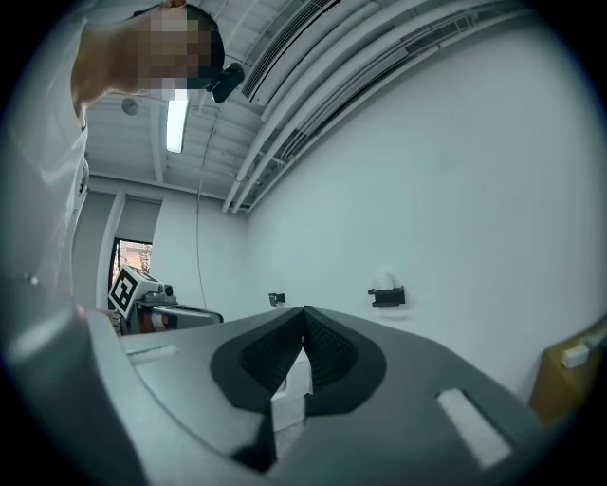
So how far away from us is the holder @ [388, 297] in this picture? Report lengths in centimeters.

68.1cm.

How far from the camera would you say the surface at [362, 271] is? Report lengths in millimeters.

839mm.

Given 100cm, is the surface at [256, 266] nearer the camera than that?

No.

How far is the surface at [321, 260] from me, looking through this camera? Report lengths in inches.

44.0in.

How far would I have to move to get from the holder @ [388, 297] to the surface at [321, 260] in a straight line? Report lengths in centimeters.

55.8cm.

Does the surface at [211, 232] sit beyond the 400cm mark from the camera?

No.

